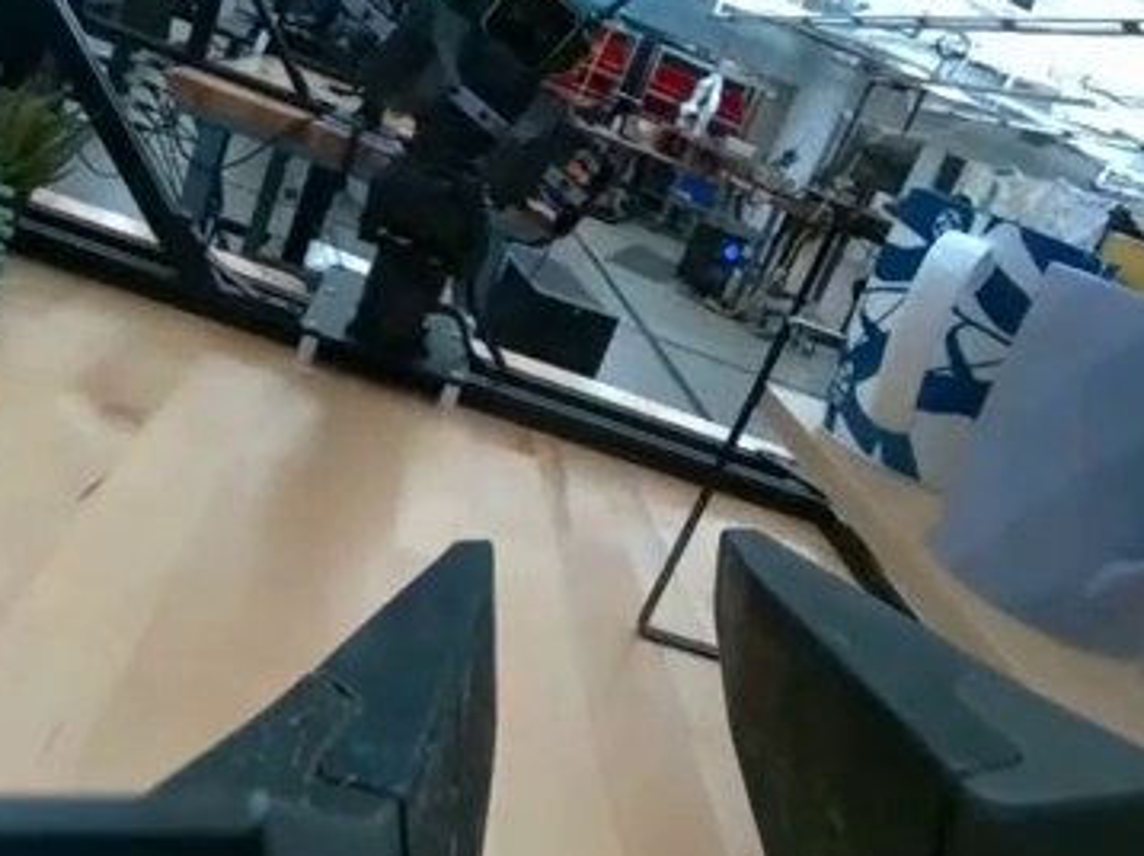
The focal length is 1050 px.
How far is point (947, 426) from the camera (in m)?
0.394
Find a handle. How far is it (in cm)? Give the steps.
Pixel: (960, 253)
Edge pixels: (876, 422), (966, 235)
Size in the image = √((966 − 876)² + (422 − 235)²) = 208 px
Real size ≈ 7.8 cm
Depth = focal length × real size ÷ size in the image = 1050 × 7.8 ÷ 208 = 39.4 cm
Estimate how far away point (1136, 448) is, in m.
0.293
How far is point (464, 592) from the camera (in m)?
0.091
